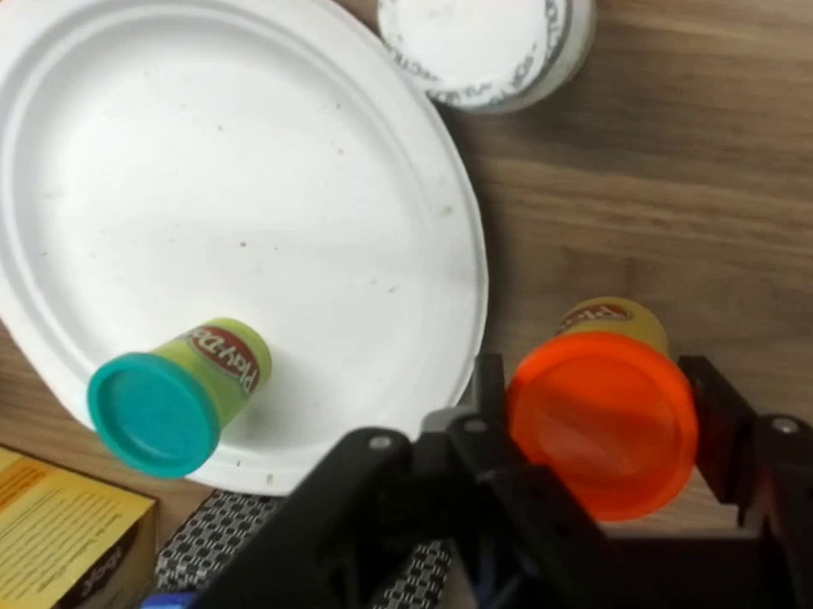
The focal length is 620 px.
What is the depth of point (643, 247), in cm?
22.2
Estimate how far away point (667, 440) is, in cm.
15.1
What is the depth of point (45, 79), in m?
0.227
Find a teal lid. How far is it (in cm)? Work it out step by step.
Location: (179, 397)
Edges: (104, 365), (202, 463)
Size in pixels = sqrt((202 - 104)^2 + (463 - 365)^2) = 139 px
Actual size ≈ 4.9 cm
Depth = focal length * actual size / size in pixels = 620 * 4.9 / 139 = 21.9 cm
